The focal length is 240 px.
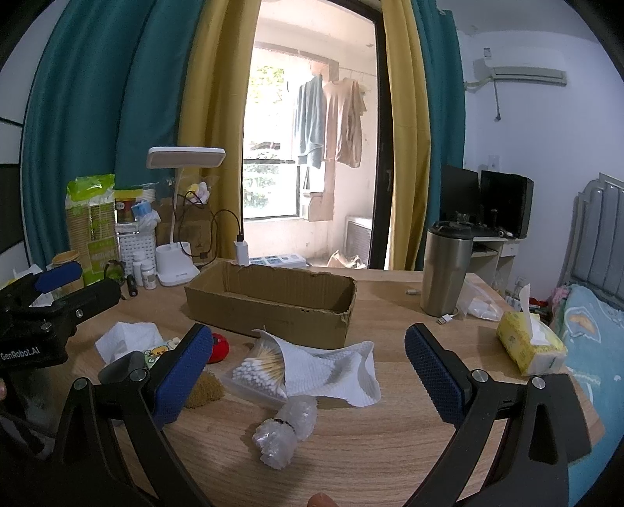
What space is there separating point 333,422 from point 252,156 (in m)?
2.353

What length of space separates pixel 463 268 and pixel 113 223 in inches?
29.44

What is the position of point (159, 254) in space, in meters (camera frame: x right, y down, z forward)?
(-0.353, -0.001, 0.492)

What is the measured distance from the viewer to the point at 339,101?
5.409 feet

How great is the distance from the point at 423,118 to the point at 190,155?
3.389 feet

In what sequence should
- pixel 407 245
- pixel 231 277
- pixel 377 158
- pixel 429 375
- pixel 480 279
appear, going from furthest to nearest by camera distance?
pixel 377 158, pixel 407 245, pixel 480 279, pixel 231 277, pixel 429 375

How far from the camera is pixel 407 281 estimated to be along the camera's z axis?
1.798 feet

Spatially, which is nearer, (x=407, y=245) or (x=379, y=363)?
(x=379, y=363)

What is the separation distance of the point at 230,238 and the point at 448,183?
4.627ft

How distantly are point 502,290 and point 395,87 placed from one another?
1.672 m

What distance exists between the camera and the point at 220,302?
329 mm

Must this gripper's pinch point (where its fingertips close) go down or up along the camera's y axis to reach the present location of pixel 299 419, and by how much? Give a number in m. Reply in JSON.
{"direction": "down", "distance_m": 0.103}

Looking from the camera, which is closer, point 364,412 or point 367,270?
point 364,412

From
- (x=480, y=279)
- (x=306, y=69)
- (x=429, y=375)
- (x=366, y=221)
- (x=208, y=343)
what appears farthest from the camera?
(x=366, y=221)

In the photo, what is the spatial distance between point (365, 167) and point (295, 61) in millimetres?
1124

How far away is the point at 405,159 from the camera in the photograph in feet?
3.110

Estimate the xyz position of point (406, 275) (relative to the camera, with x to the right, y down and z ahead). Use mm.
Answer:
(254, 53, 582)

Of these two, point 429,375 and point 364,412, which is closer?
point 429,375

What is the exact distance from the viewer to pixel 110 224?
1.401 feet

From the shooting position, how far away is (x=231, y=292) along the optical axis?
469mm

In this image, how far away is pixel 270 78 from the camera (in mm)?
1608

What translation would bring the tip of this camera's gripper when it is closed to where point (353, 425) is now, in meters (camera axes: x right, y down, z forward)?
(0.046, 0.140, 0.071)

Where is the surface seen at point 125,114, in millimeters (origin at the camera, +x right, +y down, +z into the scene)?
(-581, -447, 500)

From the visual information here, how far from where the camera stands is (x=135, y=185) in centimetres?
62.1

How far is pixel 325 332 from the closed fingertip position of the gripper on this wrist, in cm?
18.3

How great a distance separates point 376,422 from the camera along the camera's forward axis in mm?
202

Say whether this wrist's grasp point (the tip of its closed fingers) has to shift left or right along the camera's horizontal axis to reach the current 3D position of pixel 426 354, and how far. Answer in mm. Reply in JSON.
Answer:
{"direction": "right", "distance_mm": 48}
